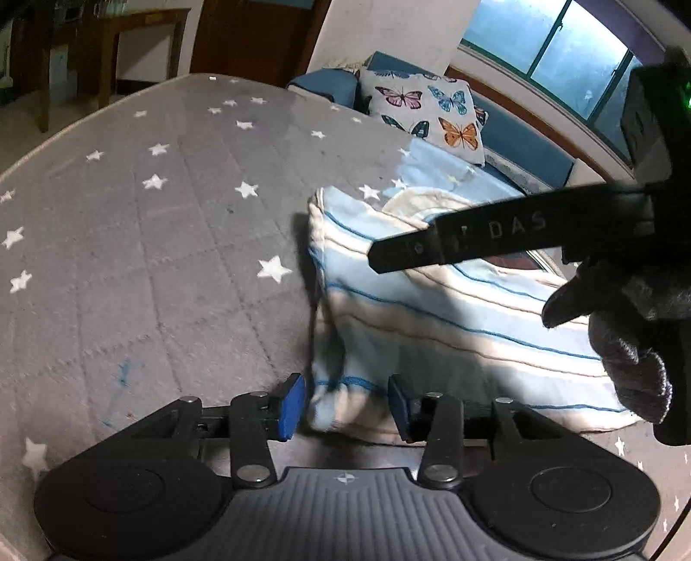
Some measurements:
**Give me the depth of the grey star-print mattress at pixel (151, 215).**
8.5 inches.

**Checking: how far is the surface at (280, 280) from my camera right now?**
8.6 inches.

**Along the viewing direction, how far away is the striped garment at pixel (432, 311)?**
8.7 inches.

